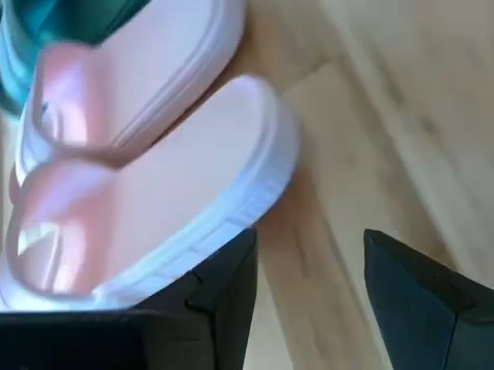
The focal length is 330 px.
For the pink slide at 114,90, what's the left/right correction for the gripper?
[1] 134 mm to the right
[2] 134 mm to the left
[2]
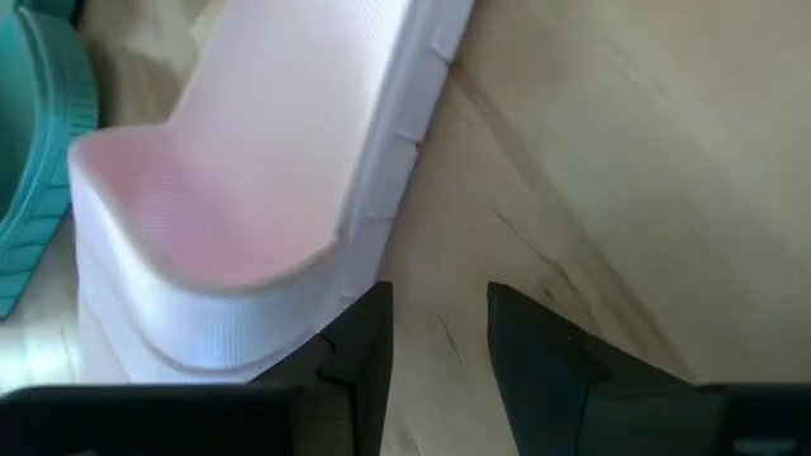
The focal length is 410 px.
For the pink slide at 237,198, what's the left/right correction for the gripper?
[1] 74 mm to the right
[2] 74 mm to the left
[2]
